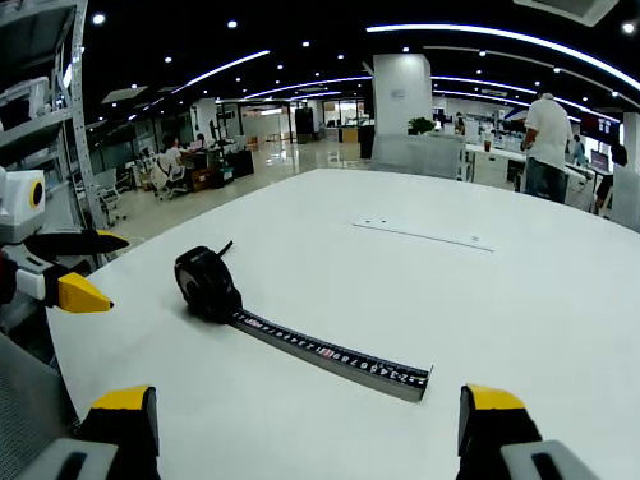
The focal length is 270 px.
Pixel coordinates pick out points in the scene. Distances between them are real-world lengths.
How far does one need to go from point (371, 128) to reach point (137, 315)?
6283 millimetres

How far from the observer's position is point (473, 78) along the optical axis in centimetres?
500.2

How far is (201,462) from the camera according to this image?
143 mm

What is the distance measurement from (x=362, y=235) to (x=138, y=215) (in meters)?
4.348

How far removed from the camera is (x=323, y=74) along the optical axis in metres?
5.714

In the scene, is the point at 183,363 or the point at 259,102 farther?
the point at 259,102

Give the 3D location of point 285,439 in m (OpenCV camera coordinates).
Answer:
(-0.026, 0.157, 0.169)

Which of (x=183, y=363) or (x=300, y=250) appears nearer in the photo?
(x=183, y=363)

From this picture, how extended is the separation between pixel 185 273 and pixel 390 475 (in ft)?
0.975

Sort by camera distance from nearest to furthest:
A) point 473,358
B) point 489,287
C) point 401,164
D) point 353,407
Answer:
point 353,407 < point 473,358 < point 489,287 < point 401,164

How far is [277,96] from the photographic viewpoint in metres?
5.736

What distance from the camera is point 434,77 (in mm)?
5410

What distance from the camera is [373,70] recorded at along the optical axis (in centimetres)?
531.8

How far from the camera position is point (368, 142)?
19.221ft

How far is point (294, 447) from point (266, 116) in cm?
652.2

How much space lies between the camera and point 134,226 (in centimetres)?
315.1

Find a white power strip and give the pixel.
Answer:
(422, 235)

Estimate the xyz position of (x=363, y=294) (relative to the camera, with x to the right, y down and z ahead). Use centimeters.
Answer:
(5.7, 7.0, 34.3)

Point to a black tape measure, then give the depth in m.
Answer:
(206, 282), 0.289 m
